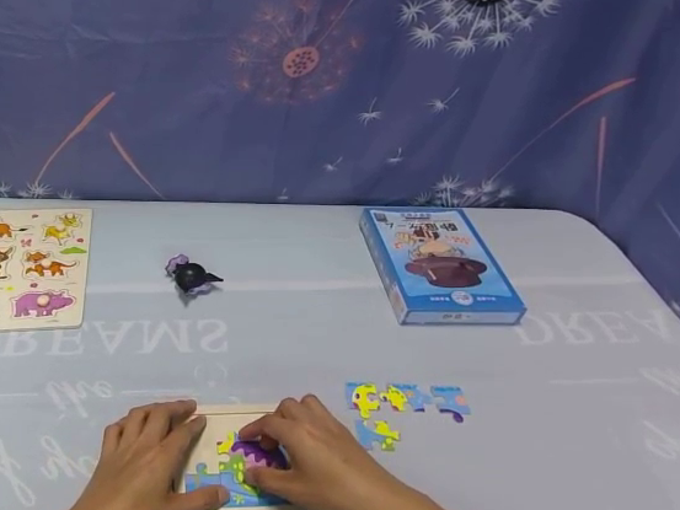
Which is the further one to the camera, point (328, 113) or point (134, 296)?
point (328, 113)

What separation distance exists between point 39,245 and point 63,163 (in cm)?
12.7

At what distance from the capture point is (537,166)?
0.873 meters

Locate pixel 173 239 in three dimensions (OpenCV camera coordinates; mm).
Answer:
(-209, -21, 706)

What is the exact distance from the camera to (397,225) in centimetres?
76.9

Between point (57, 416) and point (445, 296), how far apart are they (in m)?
0.427

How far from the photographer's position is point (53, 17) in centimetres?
51.5

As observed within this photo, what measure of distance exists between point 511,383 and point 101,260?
1.521 feet

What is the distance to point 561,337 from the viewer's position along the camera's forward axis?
710mm

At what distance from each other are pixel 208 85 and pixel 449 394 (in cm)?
44.1

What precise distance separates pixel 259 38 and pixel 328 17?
75 mm

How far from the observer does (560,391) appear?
2.124ft

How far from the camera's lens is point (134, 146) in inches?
26.49

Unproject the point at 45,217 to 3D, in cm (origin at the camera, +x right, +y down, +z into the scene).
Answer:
(-38.1, -5.3, 68.1)

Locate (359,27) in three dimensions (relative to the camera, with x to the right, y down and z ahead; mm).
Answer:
(20, -274, 628)

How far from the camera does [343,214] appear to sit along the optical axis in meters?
0.835

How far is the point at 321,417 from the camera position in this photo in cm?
48.8

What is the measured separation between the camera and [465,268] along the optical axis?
0.715m

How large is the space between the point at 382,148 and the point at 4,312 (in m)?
0.520
